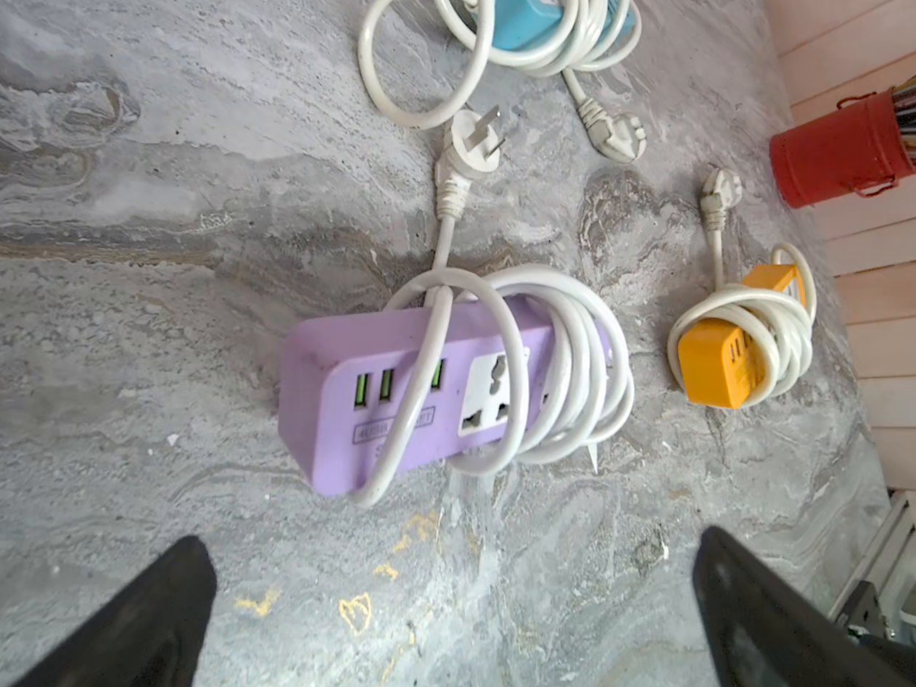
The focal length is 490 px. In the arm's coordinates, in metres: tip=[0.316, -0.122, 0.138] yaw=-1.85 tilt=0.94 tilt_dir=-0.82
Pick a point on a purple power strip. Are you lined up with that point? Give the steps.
Purple power strip: pixel (341, 413)
Going straight down, the gripper lands at: (270, 495)
Gap right in the image: about 0.003 m
Gap up in the image: about 0.027 m
Image right, in the arm's axes = (cos(yaw), sin(yaw)) = (cos(-1.85), sin(-1.85)) = (-0.276, -0.961)
Image up, in the arm's axes = (-sin(yaw), cos(yaw)) = (0.961, -0.276)
Move = gap right * image right + gap up * image up = 0.003 * (-0.276, -0.961) + 0.027 * (0.961, -0.276) = (0.025, -0.010) m
New position = tip + move = (0.316, -0.122) + (0.025, -0.010) = (0.341, -0.132) m
Length of the move = sqrt(0.025^2 + (-0.010)^2) = 0.027 m
Lined up (within 0.02 m)? 0.027 >= 0.02, so no
